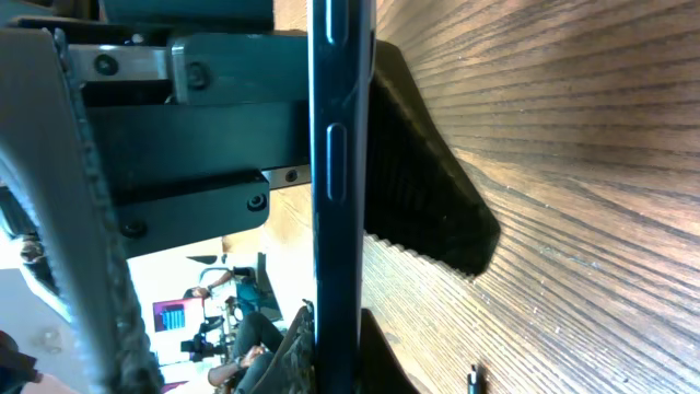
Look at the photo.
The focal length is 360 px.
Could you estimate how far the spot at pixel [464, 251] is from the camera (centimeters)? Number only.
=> 8.9
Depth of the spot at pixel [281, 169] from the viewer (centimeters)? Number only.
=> 13.5
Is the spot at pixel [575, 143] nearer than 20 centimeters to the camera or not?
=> Yes.
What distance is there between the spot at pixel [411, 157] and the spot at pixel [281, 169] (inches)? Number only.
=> 2.3
